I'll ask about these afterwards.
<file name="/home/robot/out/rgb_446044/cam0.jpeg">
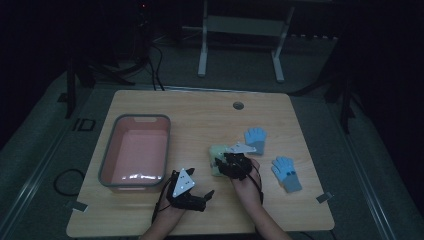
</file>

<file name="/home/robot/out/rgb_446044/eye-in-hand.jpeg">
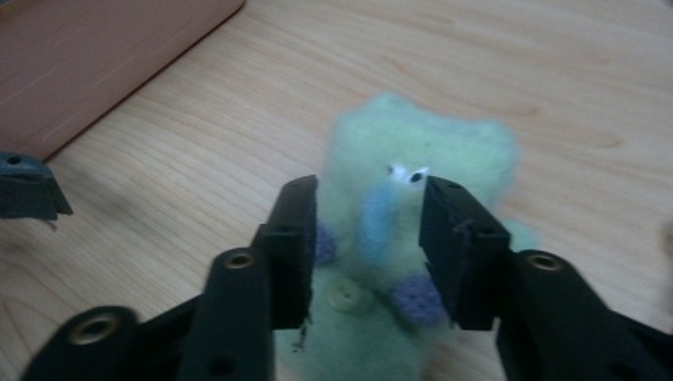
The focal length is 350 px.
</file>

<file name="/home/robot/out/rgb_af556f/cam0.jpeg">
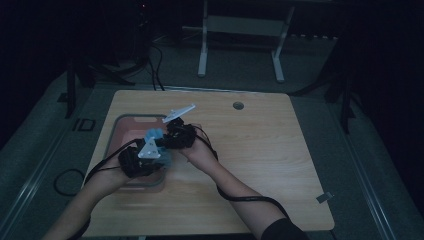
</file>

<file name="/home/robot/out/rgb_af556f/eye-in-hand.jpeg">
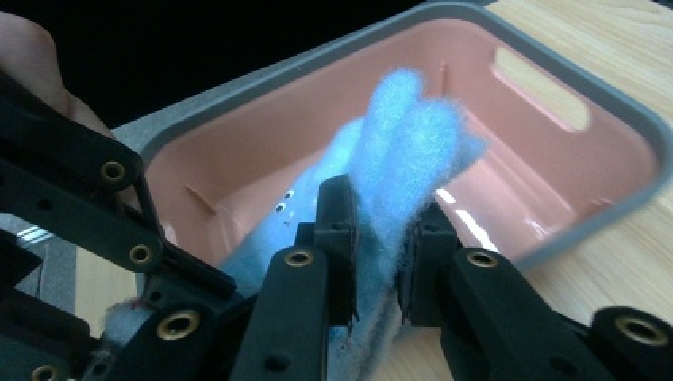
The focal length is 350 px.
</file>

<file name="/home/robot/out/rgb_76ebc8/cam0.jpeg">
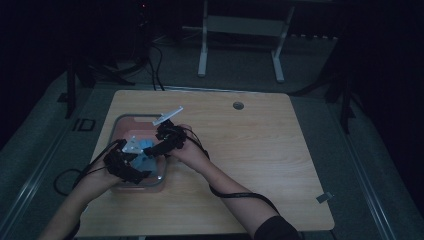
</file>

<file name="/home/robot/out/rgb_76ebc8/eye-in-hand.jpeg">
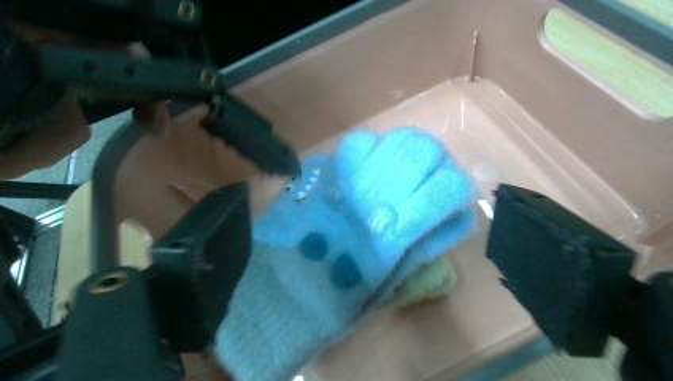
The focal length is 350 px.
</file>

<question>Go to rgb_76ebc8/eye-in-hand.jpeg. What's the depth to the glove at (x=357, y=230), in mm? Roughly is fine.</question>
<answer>150 mm</answer>
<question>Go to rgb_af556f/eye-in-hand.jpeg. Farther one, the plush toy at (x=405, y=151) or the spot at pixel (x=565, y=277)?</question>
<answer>the spot at pixel (x=565, y=277)</answer>
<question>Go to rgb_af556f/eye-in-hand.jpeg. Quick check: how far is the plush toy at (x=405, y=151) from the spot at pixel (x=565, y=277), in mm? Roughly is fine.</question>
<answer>192 mm</answer>
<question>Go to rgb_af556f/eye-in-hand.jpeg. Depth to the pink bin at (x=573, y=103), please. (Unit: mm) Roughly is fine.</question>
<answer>204 mm</answer>
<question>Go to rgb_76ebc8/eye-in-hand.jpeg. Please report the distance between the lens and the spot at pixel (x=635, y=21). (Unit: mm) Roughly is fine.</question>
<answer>149 mm</answer>
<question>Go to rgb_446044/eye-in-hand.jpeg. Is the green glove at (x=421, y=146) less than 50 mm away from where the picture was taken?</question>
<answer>nope</answer>
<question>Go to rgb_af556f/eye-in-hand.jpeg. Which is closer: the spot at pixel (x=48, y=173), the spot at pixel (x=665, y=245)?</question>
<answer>the spot at pixel (x=48, y=173)</answer>
